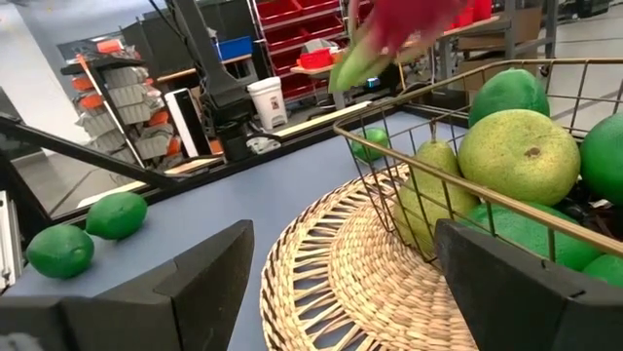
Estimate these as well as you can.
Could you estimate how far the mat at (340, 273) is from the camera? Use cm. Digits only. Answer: 28.9
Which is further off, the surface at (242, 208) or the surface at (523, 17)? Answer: surface at (523, 17)
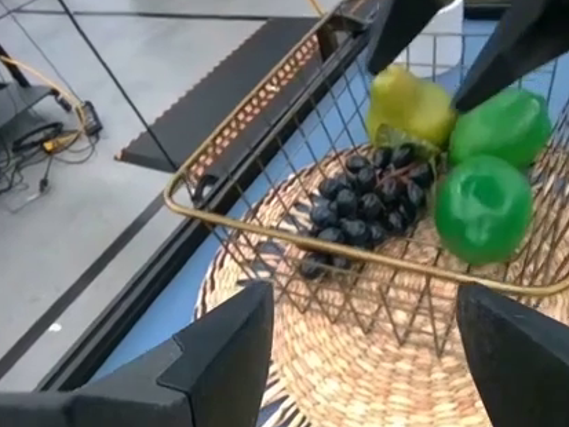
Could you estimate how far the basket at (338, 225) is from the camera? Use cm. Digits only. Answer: 32.6
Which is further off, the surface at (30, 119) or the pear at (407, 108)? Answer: surface at (30, 119)
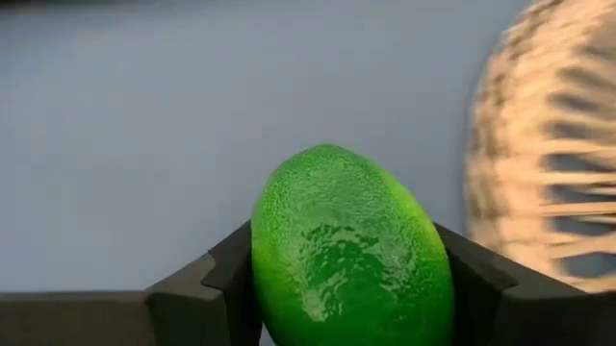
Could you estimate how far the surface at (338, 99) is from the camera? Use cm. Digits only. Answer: 14.6
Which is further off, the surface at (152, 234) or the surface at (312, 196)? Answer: surface at (152, 234)
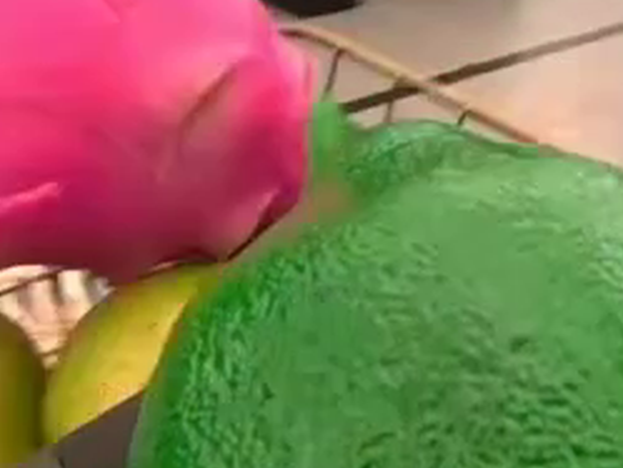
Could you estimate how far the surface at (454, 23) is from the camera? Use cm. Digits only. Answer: 315.3
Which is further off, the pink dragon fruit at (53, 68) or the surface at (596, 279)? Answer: pink dragon fruit at (53, 68)
